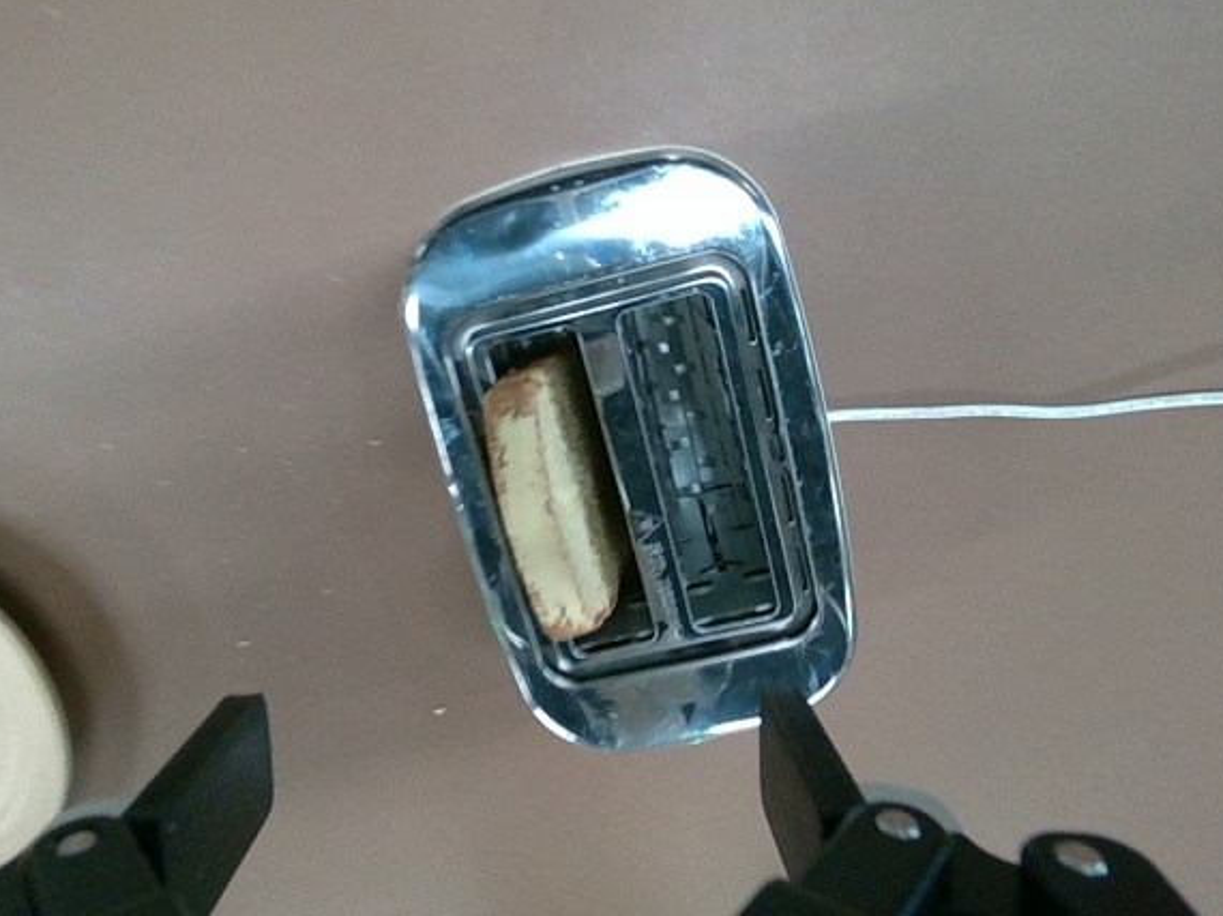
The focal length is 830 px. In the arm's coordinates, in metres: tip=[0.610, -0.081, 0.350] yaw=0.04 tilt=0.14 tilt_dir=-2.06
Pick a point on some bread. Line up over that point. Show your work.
Bread: pixel (550, 466)
Spot straight below the gripper: (567, 472)
Offset right in the image ≈ -0.006 m
Offset up in the image ≈ 0.002 m
Image right, in the arm's axes = (cos(yaw), sin(yaw)) = (cos(0.04), sin(0.04)) = (0.999, 0.040)
Image up, in the arm's axes = (-sin(yaw), cos(yaw)) = (-0.040, 0.999)
Move = offset right × image right + offset up × image up = -0.006 × (0.999, 0.040) + 0.002 × (-0.040, 0.999) = (-0.006, 0.002) m
Goal = tip + move = (0.610, -0.081) + (-0.006, 0.002) = (0.604, -0.079) m
Length of the move = √((-0.006)² + 0.002²) = 0.006 m
Lined up before moving (within 0.02 m)? 0.006 < 0.02, so yes
